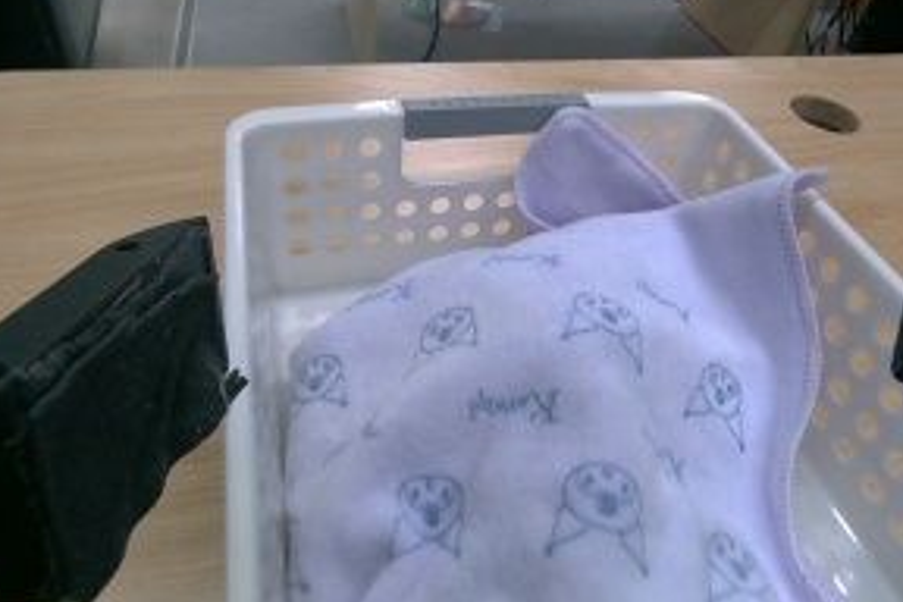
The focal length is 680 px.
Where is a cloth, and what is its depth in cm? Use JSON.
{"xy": [556, 393], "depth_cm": 18.9}
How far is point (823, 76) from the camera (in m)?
0.54
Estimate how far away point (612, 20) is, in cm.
220.7
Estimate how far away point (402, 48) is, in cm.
183.6
